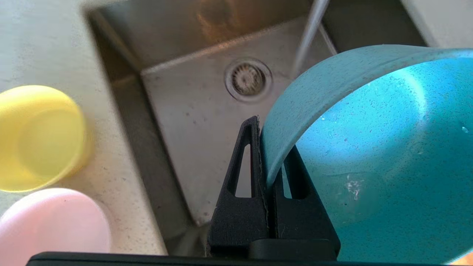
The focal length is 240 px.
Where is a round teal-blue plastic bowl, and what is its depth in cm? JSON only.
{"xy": [371, 113], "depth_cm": 14.3}
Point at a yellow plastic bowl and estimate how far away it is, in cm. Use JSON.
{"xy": [45, 137], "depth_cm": 30.6}
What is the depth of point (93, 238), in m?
0.28
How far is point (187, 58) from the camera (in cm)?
59.0
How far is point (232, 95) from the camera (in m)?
0.59
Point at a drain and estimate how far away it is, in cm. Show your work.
Pixel: (248, 78)
Edges: (225, 79), (271, 79)
Size in the image = 271 − 225 = 46 px
Actual size ≈ 11.9 cm
Depth = focal length × actual size / size in the image = 240 × 11.9 / 46 = 62.1 cm
